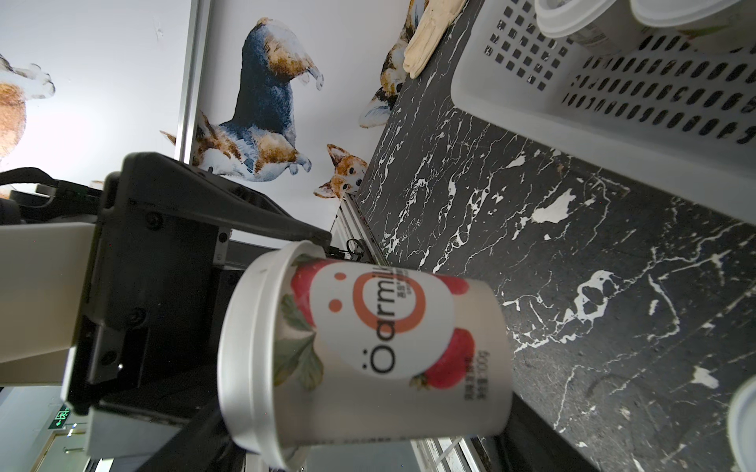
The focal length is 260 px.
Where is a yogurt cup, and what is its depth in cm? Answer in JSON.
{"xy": [363, 353], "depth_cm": 6.4}
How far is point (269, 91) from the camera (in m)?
0.62
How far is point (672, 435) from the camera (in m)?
0.17
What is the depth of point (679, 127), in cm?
19.3
